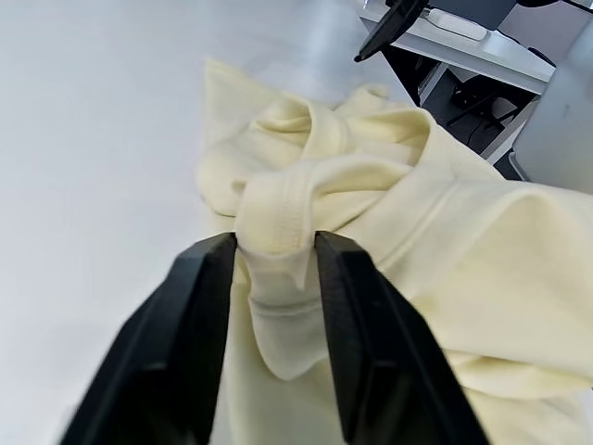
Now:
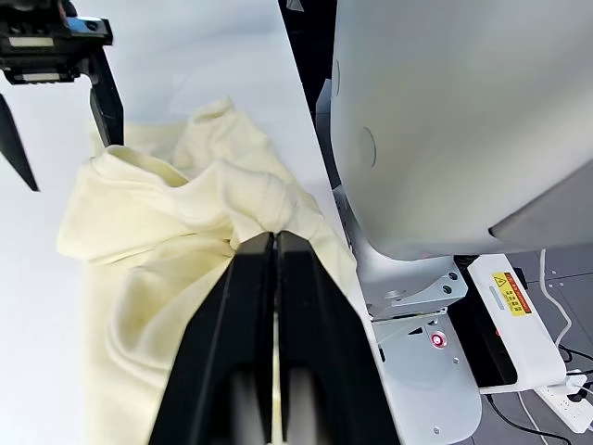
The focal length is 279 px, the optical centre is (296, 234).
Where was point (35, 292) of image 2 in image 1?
[98, 231]
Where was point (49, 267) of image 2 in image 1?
[126, 201]
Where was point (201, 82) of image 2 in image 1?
[308, 66]
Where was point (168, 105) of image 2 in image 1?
[275, 73]
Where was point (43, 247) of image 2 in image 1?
[115, 172]
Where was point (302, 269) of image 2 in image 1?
on the gripper
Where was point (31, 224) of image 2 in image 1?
[97, 138]
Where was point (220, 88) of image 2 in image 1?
[329, 78]
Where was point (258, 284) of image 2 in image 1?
on the gripper
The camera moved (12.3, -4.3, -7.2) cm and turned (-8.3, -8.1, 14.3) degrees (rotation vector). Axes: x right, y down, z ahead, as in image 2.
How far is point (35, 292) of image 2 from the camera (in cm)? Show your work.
Same point in image 1: (98, 231)
Lens distortion: small
Without the rotation = (98, 231) rotated by (8.3, 8.1, -14.3) degrees = (152, 233)
Parallax in x = 152 - 35 = 117 px
Pixels from centre = 152 - 296 = -144 px
Depth = (focal length * move right - pixels from centre * move ahead) / parallax = (279 * 12.3 - (-144) * (-7.2)) / 117 = (3431.7 - 1036.8) / 117 = 2394.9 / 117 = 20.5 cm
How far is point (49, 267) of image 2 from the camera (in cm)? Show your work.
Same point in image 1: (126, 201)
Lens distortion: small
Without the rotation = (126, 201) rotated by (8.3, 8.1, -14.3) degrees = (166, 200)
Parallax in x = 166 - 49 = 117 px
Pixels from centre = 166 - 296 = -130 px
Depth = (focal length * move right - pixels from centre * move ahead) / parallax = (279 * 12.3 - (-130) * (-7.2)) / 117 = (3431.7 - 936) / 117 = 2495.7 / 117 = 21.3 cm
